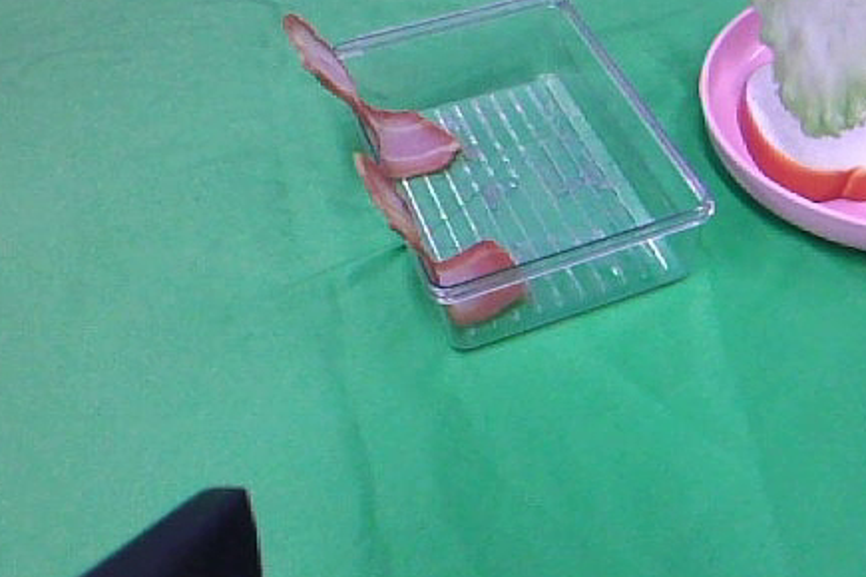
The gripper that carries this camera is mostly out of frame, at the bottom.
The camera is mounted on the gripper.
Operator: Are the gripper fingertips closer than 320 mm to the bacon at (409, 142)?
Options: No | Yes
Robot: No
